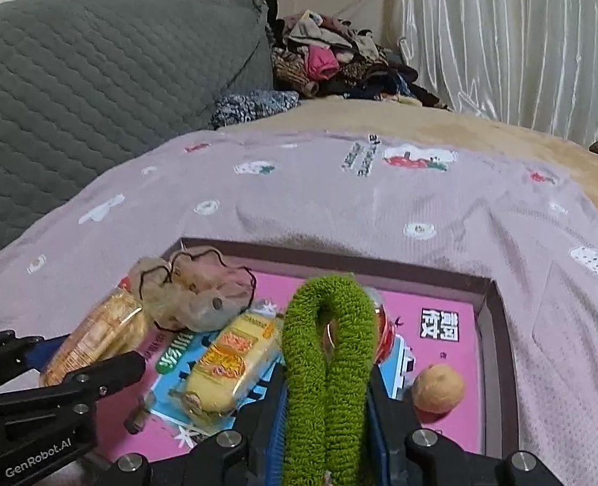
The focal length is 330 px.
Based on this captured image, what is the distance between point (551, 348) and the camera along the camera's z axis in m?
0.20

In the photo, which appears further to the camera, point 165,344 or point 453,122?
point 453,122

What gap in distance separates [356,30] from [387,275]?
2433mm

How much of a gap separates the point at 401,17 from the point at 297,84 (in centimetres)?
115.8

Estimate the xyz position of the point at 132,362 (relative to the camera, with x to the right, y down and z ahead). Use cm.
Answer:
(-9.5, 6.3, 16.0)

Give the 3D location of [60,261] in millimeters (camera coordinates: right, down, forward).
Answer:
(-330, 12, 368)

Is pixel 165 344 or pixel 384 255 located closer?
pixel 165 344

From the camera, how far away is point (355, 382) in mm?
94

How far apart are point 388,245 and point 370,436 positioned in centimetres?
26.5

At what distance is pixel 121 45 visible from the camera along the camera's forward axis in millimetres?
710

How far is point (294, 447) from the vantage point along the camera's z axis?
84 millimetres

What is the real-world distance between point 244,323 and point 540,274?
293 mm

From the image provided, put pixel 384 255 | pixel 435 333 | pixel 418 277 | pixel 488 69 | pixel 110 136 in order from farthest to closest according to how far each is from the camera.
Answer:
pixel 488 69 > pixel 110 136 > pixel 384 255 > pixel 418 277 > pixel 435 333

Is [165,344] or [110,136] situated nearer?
[165,344]

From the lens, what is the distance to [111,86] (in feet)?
2.33

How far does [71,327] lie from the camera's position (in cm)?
26.8

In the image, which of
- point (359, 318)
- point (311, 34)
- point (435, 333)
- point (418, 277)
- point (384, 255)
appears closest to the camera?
point (359, 318)

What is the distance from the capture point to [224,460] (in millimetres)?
63

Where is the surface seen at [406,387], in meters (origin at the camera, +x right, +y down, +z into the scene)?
(0.072, 0.096, 0.198)

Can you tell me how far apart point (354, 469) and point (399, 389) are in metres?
0.13

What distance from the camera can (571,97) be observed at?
1652 mm

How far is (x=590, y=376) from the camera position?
169mm

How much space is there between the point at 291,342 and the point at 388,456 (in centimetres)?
5.5
